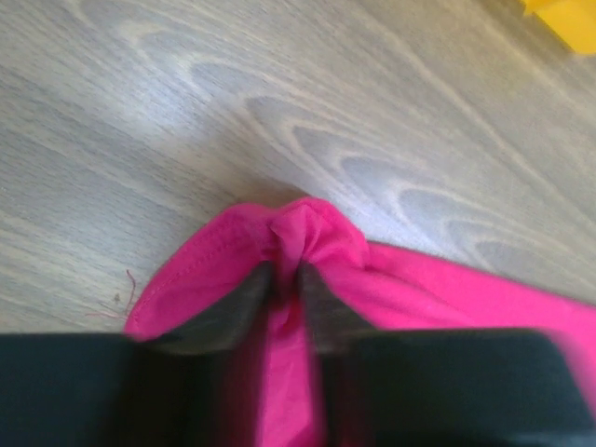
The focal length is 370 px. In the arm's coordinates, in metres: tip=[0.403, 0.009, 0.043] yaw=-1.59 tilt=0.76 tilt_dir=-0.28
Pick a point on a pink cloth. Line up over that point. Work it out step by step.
Pink cloth: pixel (402, 289)
Spot straight below the gripper: (286, 268)
Offset right in the image ~ 0.061 m
Offset up in the image ~ -0.020 m
Image right, in the arm's axes = (cos(yaw), sin(yaw)) = (cos(-1.59), sin(-1.59)) = (-0.019, -1.000)
Image up, in the arm's axes = (-sin(yaw), cos(yaw)) = (1.000, -0.019)
Move = offset right * image right + offset up * image up = 0.061 * (-0.019, -1.000) + (-0.020) * (1.000, -0.019) = (-0.021, -0.061) m
New position = tip + move = (0.403, 0.009) + (-0.021, -0.061) = (0.382, -0.052) m
Length of the move = sqrt((-0.021)**2 + (-0.061)**2) = 0.065 m
Lined up to begin with (within 0.02 m)? 0.065 >= 0.02, so no
